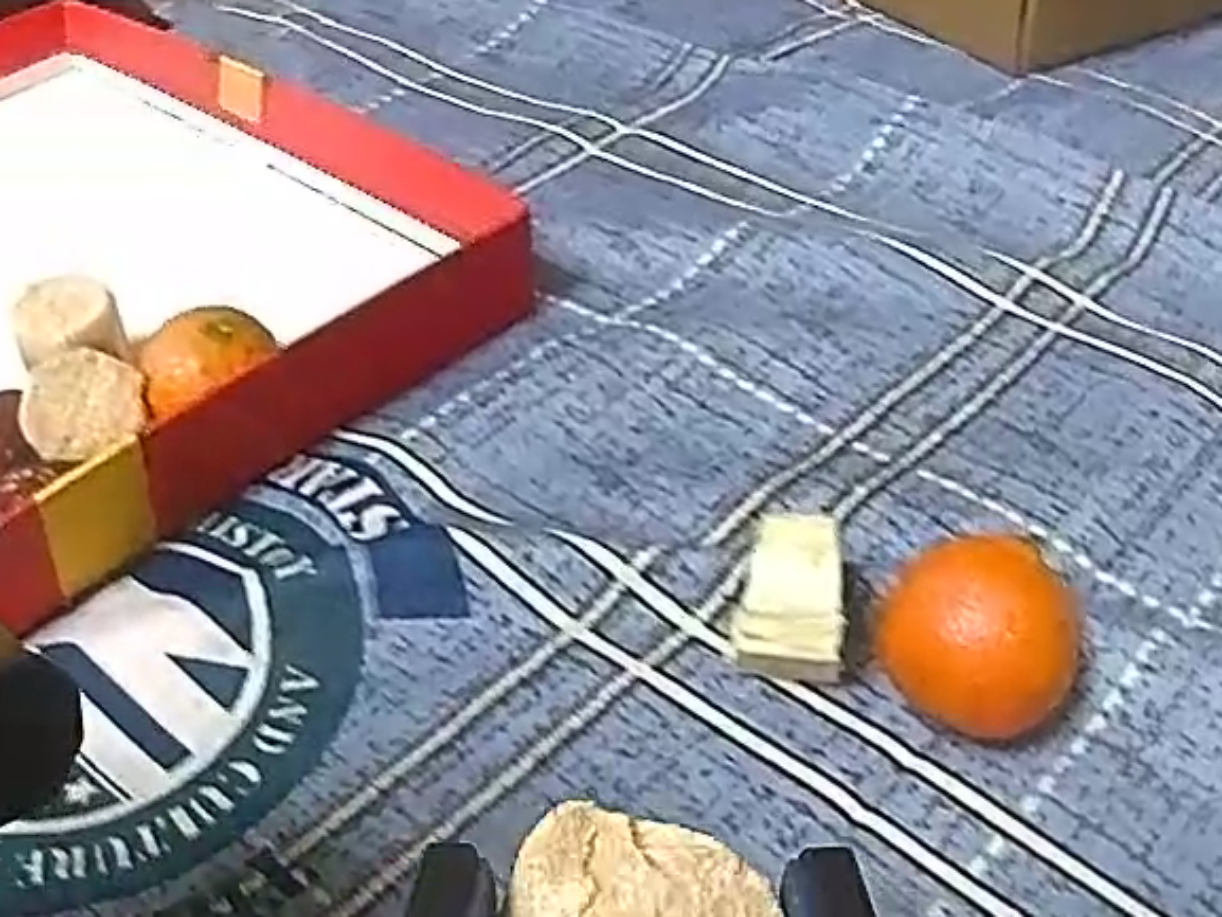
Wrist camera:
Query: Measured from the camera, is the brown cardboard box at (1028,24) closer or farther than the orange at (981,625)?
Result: farther
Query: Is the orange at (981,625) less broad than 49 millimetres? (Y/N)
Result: Y
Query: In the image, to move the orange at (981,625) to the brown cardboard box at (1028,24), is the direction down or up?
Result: up
